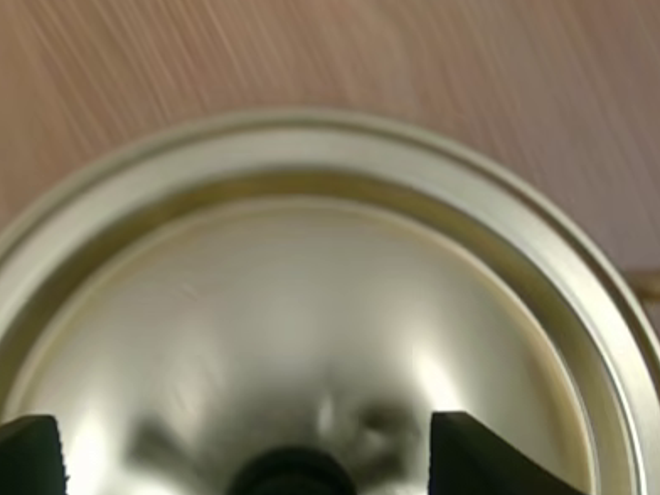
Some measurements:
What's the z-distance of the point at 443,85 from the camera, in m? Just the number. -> 0.22
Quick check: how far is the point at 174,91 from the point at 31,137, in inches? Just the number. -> 2
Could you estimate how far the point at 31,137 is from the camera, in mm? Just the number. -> 210
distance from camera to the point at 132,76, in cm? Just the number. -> 21
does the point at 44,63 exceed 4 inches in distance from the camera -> yep
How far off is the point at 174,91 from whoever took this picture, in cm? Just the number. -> 21
